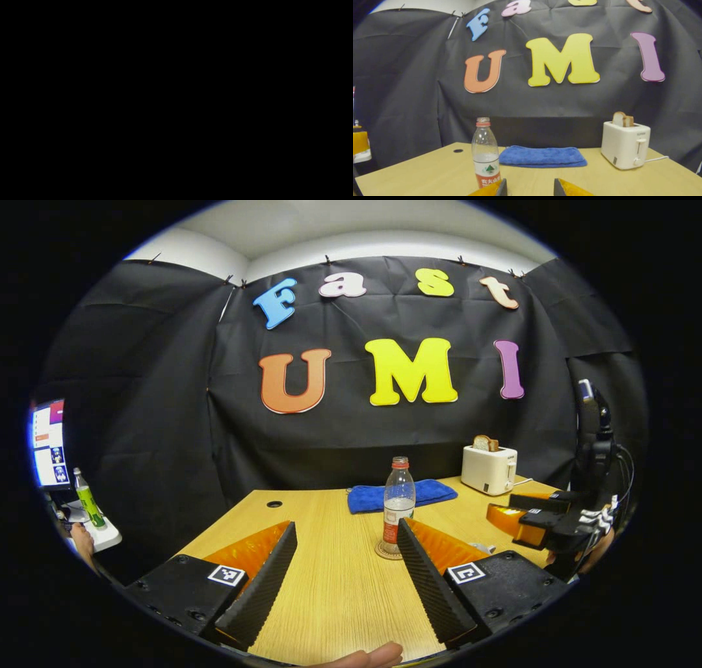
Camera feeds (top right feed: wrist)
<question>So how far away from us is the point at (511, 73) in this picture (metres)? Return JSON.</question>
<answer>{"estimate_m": 0.766}</answer>
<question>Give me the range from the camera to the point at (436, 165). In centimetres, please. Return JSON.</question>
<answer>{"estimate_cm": 43.5}</answer>
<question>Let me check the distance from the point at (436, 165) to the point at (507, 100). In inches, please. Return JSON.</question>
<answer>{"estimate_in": 20.0}</answer>
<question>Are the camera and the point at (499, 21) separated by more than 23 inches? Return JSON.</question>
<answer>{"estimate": true}</answer>
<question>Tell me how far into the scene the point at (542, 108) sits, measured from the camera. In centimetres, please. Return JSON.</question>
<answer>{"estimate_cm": 67.6}</answer>
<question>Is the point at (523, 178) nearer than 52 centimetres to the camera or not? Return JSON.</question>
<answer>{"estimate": true}</answer>
